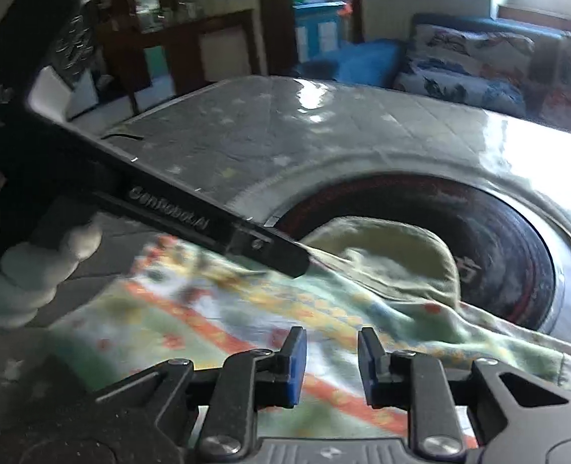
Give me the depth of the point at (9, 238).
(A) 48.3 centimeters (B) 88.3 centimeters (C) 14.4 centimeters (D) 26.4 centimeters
C
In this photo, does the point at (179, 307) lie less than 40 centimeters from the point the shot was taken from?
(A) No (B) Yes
B
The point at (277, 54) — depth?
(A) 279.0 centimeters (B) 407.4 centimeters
A
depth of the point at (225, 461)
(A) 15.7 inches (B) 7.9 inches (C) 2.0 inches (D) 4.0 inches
C
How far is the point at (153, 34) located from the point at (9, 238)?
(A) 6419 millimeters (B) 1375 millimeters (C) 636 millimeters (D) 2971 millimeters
D
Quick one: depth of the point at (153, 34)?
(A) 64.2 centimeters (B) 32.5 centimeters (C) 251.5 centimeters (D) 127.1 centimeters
C
